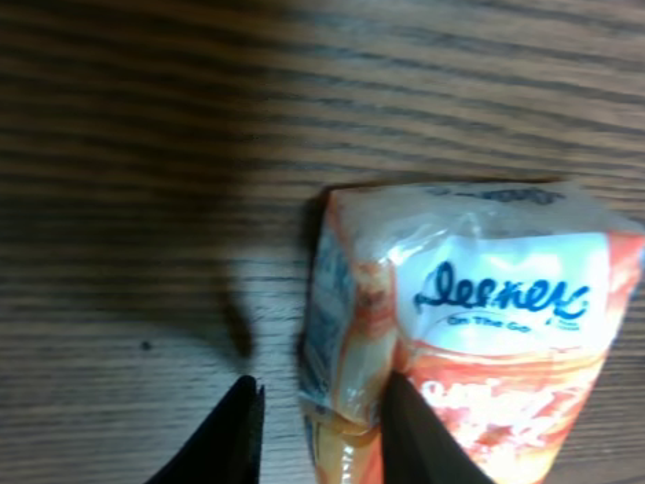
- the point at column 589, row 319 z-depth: 75 mm.
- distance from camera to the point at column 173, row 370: 98 mm.
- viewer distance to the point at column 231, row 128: 75 mm.
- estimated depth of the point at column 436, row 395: 81 mm.
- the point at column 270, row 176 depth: 80 mm.
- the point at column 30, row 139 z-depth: 70 mm.
